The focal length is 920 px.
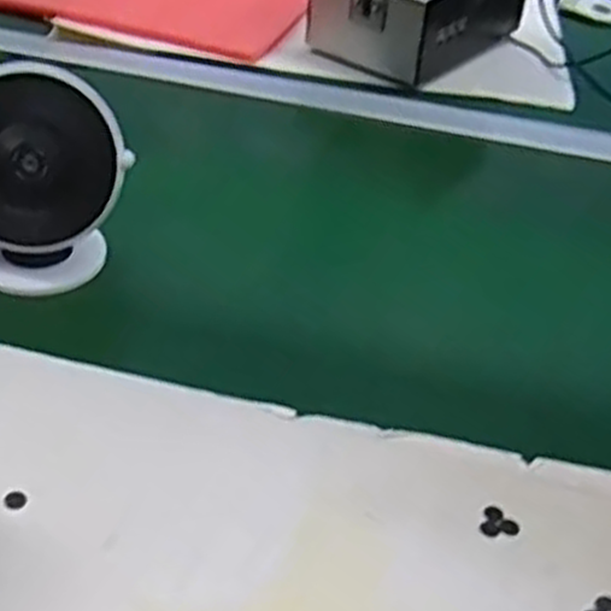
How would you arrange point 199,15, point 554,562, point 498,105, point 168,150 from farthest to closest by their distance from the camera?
point 168,150 > point 199,15 > point 498,105 > point 554,562

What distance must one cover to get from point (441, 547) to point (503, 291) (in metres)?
0.856

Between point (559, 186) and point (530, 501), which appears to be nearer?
point (530, 501)

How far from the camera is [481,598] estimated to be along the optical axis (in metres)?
0.415

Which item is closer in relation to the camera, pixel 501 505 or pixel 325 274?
pixel 501 505

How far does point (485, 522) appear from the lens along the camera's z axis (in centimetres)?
44.9

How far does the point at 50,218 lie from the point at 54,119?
0.057 m

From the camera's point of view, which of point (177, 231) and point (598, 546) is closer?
point (598, 546)

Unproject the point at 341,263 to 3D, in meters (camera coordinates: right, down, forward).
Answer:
(0.049, -0.057, 1.270)

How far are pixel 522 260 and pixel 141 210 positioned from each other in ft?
1.677

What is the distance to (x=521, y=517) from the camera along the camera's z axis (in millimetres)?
453

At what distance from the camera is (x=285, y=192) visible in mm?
1251

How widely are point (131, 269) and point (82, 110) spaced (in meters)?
0.739

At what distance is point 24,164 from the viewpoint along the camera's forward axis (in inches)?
20.57

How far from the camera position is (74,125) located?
0.538 m

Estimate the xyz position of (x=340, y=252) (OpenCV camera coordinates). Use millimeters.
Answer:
(47, -71, 1267)

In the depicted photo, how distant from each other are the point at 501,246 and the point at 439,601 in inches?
34.47

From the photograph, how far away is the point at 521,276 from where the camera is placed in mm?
1251

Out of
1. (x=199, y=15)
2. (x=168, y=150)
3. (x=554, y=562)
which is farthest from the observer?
(x=168, y=150)

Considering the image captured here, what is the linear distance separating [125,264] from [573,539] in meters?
0.914

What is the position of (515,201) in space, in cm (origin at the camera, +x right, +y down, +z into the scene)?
(26.9, -13.2, 121.7)

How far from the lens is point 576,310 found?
4.137 feet

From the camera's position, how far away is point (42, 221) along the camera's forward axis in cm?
53.7
